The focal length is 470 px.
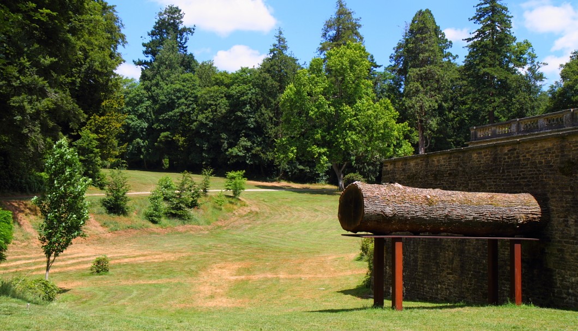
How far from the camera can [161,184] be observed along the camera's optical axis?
116ft

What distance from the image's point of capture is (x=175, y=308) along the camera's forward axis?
1466cm

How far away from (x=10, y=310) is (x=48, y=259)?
8.88m

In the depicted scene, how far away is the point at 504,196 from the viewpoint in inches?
459

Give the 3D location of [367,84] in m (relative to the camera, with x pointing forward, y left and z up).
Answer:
(51.22, -8.50, 8.77)

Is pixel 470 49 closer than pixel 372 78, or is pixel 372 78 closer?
pixel 470 49

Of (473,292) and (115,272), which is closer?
(473,292)

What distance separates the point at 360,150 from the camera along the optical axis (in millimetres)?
48781

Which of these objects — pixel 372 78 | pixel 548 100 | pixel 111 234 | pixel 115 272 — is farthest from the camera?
pixel 372 78

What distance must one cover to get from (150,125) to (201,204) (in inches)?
1324

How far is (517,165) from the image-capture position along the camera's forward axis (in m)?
12.4

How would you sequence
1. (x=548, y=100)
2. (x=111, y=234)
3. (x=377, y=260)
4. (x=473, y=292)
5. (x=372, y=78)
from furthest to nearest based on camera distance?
(x=372, y=78), (x=548, y=100), (x=111, y=234), (x=473, y=292), (x=377, y=260)

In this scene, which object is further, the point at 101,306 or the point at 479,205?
the point at 101,306

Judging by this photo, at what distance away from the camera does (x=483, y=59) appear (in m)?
48.8

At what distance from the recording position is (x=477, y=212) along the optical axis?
11.2 metres

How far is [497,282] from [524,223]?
1677 mm

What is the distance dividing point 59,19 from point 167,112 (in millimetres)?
45504

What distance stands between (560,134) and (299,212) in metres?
30.8

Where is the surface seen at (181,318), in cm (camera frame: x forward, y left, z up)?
(1148, 262, -372)

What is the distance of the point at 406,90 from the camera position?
55.2 meters

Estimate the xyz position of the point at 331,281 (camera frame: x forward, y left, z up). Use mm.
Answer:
(18969, -1722, -4673)

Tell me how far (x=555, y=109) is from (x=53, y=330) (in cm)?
4360

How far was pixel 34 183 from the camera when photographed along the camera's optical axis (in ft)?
102
